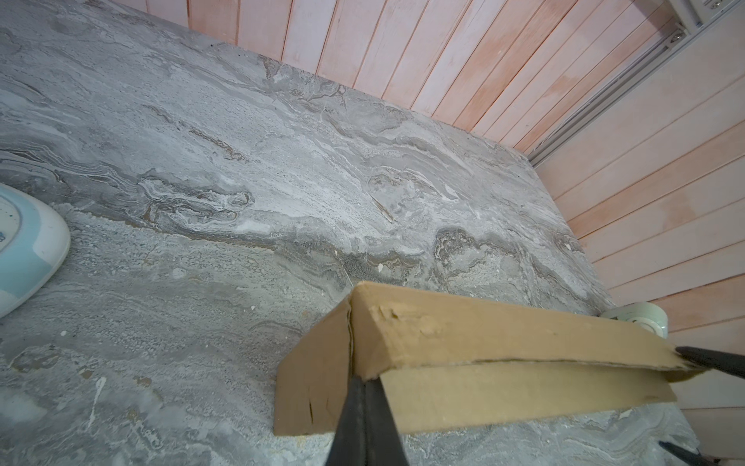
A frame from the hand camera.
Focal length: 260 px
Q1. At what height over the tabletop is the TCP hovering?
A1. The drop is 7 inches.

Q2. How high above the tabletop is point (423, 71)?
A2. Its height is 3 inches.

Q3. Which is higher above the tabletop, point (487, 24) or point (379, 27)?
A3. Point (487, 24) is higher.

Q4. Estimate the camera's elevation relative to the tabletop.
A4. The camera is at 10 inches.

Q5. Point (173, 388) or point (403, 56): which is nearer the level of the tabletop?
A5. It's point (173, 388).

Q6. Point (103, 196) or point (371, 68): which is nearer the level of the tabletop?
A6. It's point (103, 196).

